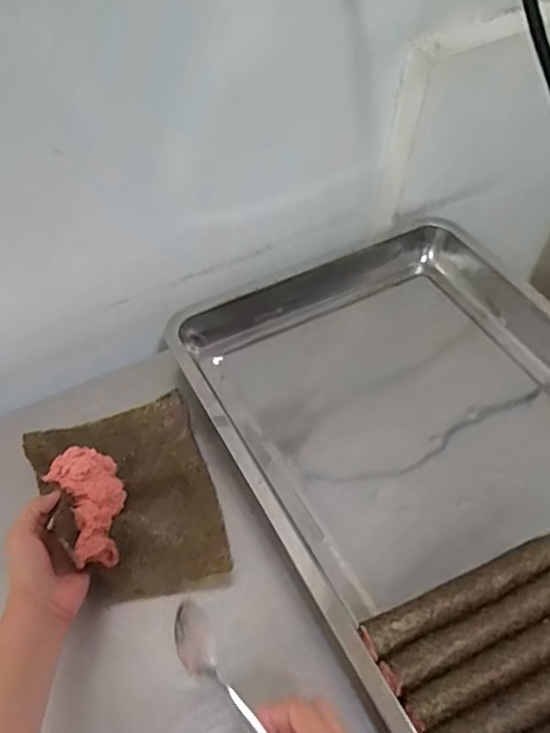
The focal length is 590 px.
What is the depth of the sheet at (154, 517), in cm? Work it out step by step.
Endpoints: (103, 418), (155, 598)
Real span ~ 17.9 cm
Span in pixels = sqrt((155 - 103)**2 + (598 - 418)**2) = 187 px
Distance = focal length * real span / span in pixels = 590 * 17.9 / 187 = 56.5 cm
